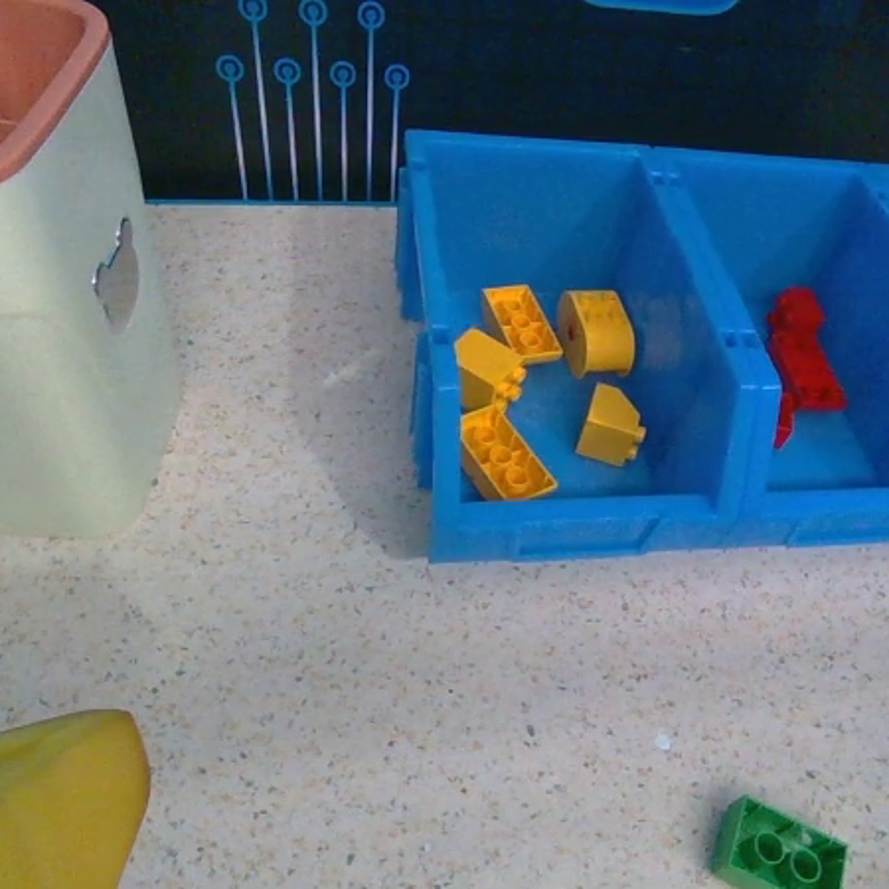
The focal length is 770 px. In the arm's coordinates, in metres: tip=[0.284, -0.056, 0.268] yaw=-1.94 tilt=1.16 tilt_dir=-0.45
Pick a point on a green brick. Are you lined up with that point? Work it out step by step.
Green brick: at (781, 860)
Spot straight below the gripper: below the picture
Error right in the picture ~ 0.153 m
Error up in the picture ~ 0.046 m
Picture right, in the arm's axes = (cos(yaw), sin(yaw)) = (cos(-1.94), sin(-1.94)) = (-0.361, -0.933)
Picture up, in the arm's axes = (-sin(yaw), cos(yaw)) = (0.933, -0.361)
Move = error right * picture right + error up * picture up = 0.153 * (-0.361, -0.933) + 0.046 * (0.933, -0.361) = (-0.012, -0.159) m
Goal = tip + move = (0.284, -0.056) + (-0.012, -0.159) = (0.272, -0.215) m
Distance to move = sqrt((-0.012)**2 + (-0.159)**2) = 0.159 m
Lined up (within 0.02 m)? 0.159 >= 0.02, so no
